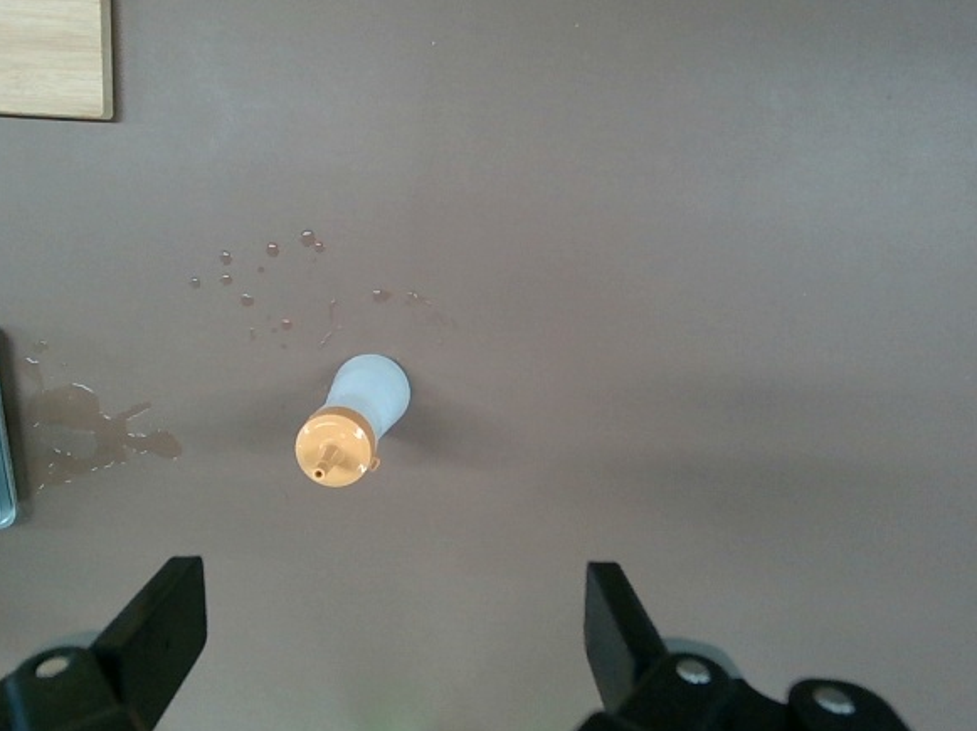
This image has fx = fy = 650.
Width of the cap located at [335, 441] please. Answer in centimetres.
5.5 cm
please estimate depth for the bottle located at [365, 404]
Answer in centimetres.
48.4 cm
How far apart are the cap located at [335, 441] and the bottle located at [365, 404] in real space, point to point, in centimetres?
5.0 cm
